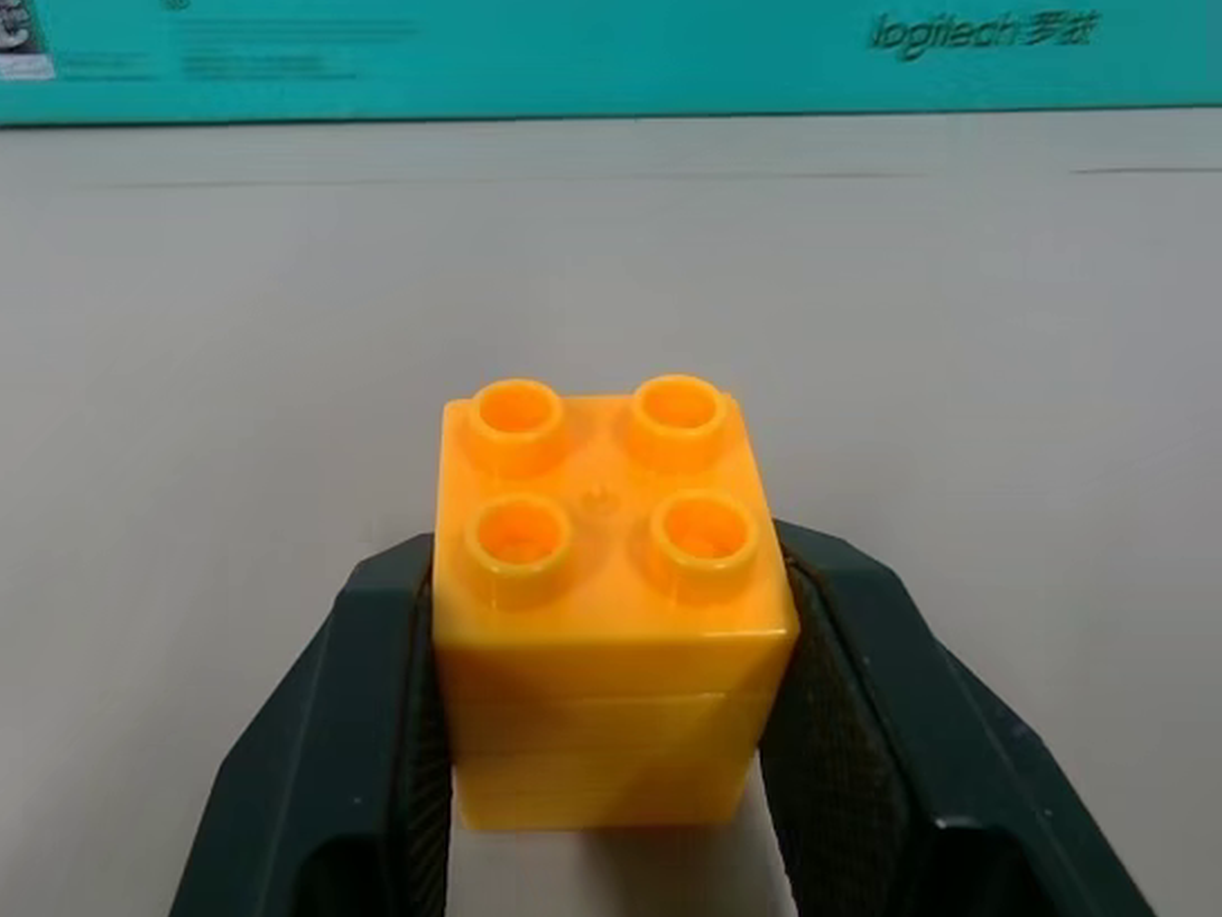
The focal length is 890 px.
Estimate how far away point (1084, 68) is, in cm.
22.4
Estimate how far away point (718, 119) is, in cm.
23.2
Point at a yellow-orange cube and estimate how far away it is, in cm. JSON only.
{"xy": [606, 608], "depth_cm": 7.6}
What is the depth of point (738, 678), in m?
0.078
